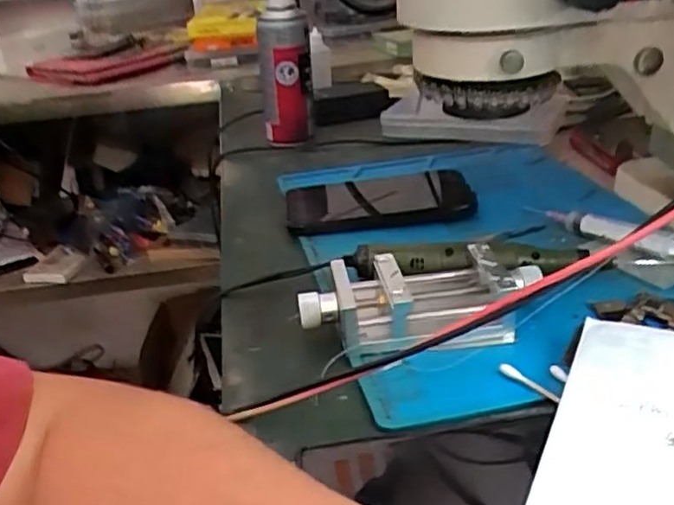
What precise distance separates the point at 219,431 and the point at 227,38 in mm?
757

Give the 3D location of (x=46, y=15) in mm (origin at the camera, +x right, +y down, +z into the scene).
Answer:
(-493, -403, 1154)

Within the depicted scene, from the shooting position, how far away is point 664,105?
0.407 meters

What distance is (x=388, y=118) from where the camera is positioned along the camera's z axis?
2.337 feet

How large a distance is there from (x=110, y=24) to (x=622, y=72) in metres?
0.885

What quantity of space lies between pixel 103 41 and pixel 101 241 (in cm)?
33.1

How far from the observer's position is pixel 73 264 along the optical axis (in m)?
0.998

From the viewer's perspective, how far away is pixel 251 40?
0.854 meters

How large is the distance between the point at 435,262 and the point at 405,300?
6.2 centimetres

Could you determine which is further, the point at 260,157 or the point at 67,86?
the point at 67,86

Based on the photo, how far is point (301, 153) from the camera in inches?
26.75

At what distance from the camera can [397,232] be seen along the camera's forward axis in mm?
502

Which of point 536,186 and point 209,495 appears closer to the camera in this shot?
point 209,495

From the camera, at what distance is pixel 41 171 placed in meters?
1.265

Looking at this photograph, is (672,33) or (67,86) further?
(67,86)

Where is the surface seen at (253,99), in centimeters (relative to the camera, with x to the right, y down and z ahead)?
(-10.3, -18.8, 83.9)

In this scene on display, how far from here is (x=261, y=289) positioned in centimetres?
45.8

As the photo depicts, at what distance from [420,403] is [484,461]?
0.159 feet

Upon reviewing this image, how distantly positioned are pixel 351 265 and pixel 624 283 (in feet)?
0.553

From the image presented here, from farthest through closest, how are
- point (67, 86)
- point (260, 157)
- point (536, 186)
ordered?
1. point (67, 86)
2. point (260, 157)
3. point (536, 186)

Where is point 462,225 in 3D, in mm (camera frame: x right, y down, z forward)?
(93, -20, 512)

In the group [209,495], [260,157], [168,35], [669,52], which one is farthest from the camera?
[168,35]

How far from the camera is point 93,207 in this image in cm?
108.7
